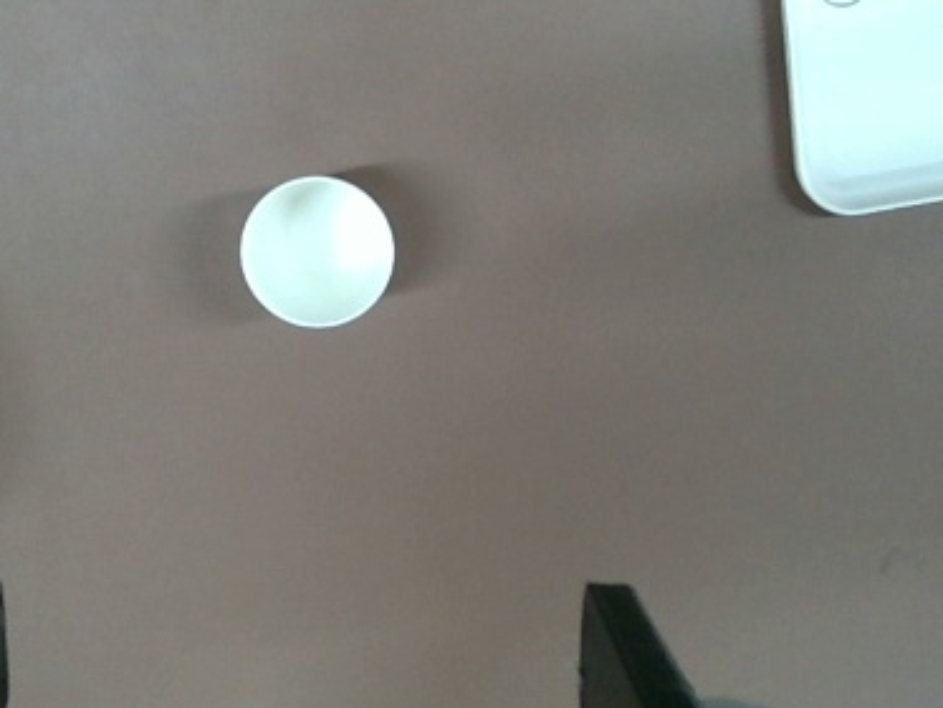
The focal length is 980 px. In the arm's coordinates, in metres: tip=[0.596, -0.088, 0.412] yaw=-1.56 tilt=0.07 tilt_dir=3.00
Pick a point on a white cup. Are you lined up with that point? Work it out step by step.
White cup: at (314, 244)
Where the gripper would land: (341, 283)
Error right in the image ≈ -0.014 m
Error up in the image ≈ 0.020 m
Image right, in the arm's axes = (cos(yaw), sin(yaw)) = (cos(-1.56), sin(-1.56)) = (0.011, -1.000)
Image up, in the arm's axes = (-sin(yaw), cos(yaw)) = (1.000, 0.011)
Move = error right × image right + error up × image up = -0.014 × (0.011, -1.000) + 0.020 × (1.000, 0.011) = (0.020, 0.014) m
Goal = tip + move = (0.596, -0.088) + (0.020, 0.014) = (0.616, -0.074) m
Distance to move = √(0.020² + 0.014²) = 0.024 m
Lined up (within 0.02 m)? 0.024 ≥ 0.02, so no
